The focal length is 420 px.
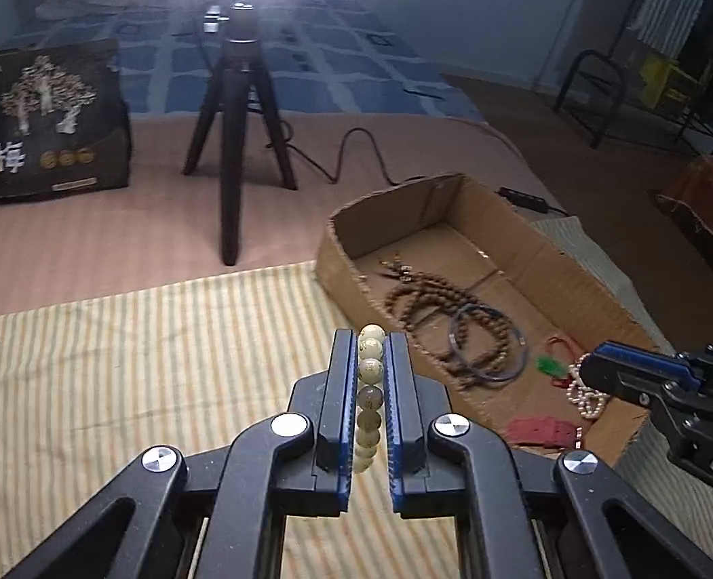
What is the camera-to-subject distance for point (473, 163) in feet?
1.737

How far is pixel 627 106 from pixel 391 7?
1614 mm

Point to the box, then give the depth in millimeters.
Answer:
(569, 264), 330 millimeters

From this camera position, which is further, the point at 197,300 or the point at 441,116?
the point at 441,116

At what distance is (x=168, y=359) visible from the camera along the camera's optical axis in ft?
0.869

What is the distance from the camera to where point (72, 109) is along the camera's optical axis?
0.923 ft

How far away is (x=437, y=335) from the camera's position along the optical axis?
324 millimetres

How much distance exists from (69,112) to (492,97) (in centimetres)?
178.7

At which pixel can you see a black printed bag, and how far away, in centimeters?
(20,128), 26.7 centimeters

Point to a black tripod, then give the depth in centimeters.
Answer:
[237, 135], 29.4 centimeters

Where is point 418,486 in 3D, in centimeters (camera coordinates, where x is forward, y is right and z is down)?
(7.4, 1.2, 3.8)

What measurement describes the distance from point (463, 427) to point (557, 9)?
7.260 ft

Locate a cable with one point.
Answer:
(340, 163)

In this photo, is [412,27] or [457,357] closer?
[457,357]

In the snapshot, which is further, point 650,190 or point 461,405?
point 650,190

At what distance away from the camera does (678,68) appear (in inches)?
56.94

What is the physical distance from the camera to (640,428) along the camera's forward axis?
0.223 metres

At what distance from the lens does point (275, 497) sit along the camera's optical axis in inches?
2.69

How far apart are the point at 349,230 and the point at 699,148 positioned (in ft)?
10.992

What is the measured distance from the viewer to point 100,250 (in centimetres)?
30.8

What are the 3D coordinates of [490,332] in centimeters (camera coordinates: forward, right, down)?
(33.7, 11.1, 3.8)

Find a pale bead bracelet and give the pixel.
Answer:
[369,392]

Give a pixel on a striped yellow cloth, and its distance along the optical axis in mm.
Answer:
(26, 406), 209 mm
